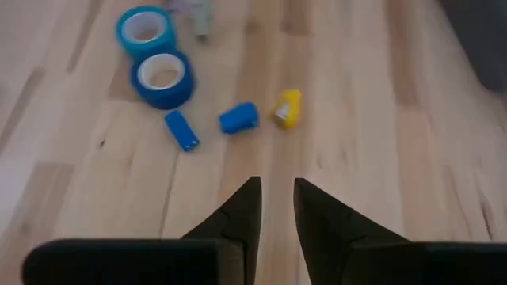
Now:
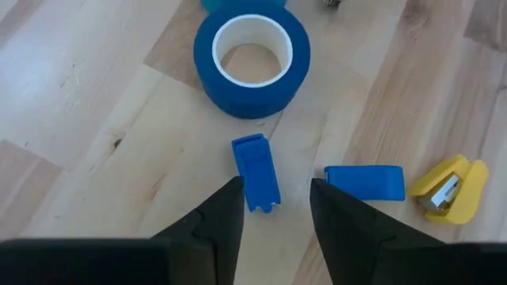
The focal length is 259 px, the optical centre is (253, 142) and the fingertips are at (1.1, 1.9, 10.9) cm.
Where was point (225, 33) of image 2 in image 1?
[146, 68]
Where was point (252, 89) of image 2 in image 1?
[167, 88]
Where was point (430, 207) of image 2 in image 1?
[281, 120]
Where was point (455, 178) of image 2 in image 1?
[286, 101]
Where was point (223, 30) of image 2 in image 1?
[144, 67]
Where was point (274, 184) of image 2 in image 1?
[191, 132]
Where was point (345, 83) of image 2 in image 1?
[222, 73]
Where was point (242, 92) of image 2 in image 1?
[162, 91]
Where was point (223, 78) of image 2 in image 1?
[151, 88]
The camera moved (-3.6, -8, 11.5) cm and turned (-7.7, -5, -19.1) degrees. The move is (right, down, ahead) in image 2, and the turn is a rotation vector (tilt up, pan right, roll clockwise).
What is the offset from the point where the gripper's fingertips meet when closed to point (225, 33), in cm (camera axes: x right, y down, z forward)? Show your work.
Match in image 1: (146, 68)
Lens distortion: small, but there's too little parallax to triangulate reliably
Estimated depth: about 14.3 cm
Right of the camera = (x - centre x) * depth / focal length = (225 - 253) * 14.3 / 259 = -1.5 cm
Down from the camera = (y - centre y) * depth / focal length = (33 - 142) * 14.3 / 259 = -6.0 cm
Offset = (right, down, depth) - fingertips = (-1.5, -6.0, 14.3) - (1.1, 1.9, 10.9) = (-2.6, -7.9, 3.4) cm
Is that point where the fingertips would close? no
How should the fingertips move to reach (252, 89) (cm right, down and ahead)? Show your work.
Match in image 1: (167, 88)
Lens distortion: small
Without the rotation = (167, 88) rotated by (7.7, 5, 19.1) degrees = (216, 30)
Shift in y = 30 - 89 = -59 px
Pixels from centre = 30 - 142 = -112 px
Depth = (focal length * move down - pixels from centre * move ahead) / shift = (259 * (-8) - (-112) * 11.5) / (-59) = (-2072 - (-1288)) / (-59) = -784 / (-59) = 13.3 cm
Right of the camera = (x - centre x) * depth / focal length = (252 - 253) * 13.3 / 259 = -0.1 cm
Down from the camera = (y - centre y) * depth / focal length = (89 - 142) * 13.3 / 259 = -2.7 cm
Offset = (right, down, depth) - fingertips = (-0.1, -2.7, 13.3) - (1.1, 1.9, 10.9) = (-1.2, -4.6, 2.4) cm
Is that point where the fingertips would close? no
